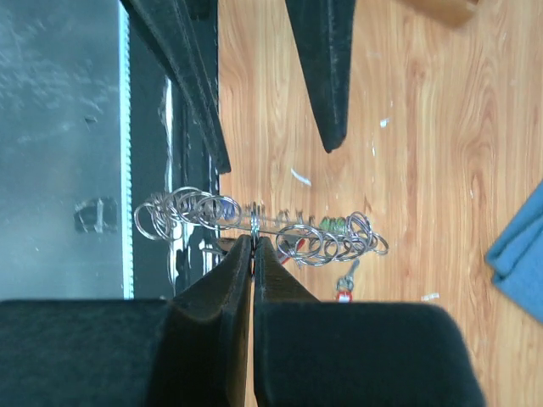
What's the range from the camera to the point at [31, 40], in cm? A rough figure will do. 43
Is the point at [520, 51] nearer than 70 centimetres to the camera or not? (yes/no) yes
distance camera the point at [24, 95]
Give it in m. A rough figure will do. 0.43
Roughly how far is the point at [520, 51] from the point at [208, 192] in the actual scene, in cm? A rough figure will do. 47
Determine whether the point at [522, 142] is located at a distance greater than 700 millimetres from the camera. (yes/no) no
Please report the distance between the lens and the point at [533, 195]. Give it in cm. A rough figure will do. 46
